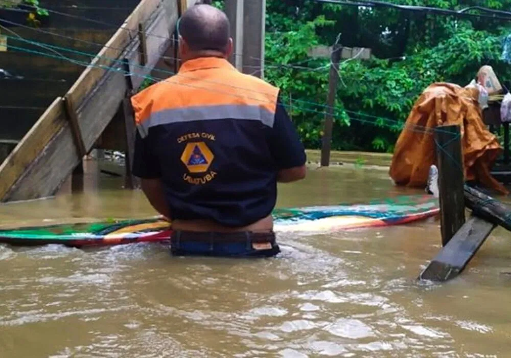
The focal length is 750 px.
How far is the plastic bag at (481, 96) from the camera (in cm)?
829.7
